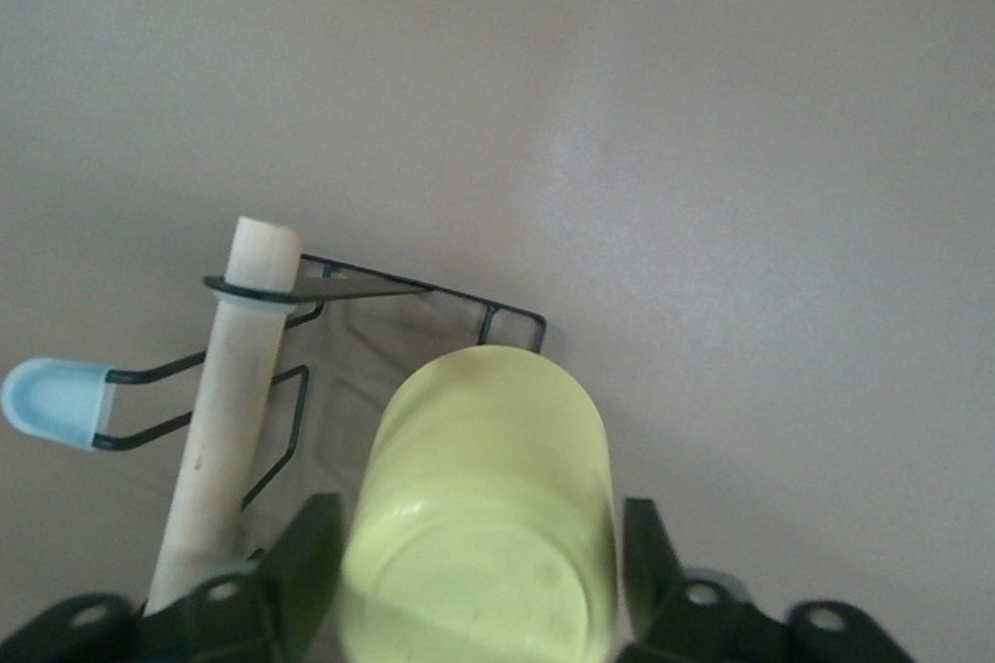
the small yellow plastic cup distance from fingertips: 0.044 meters
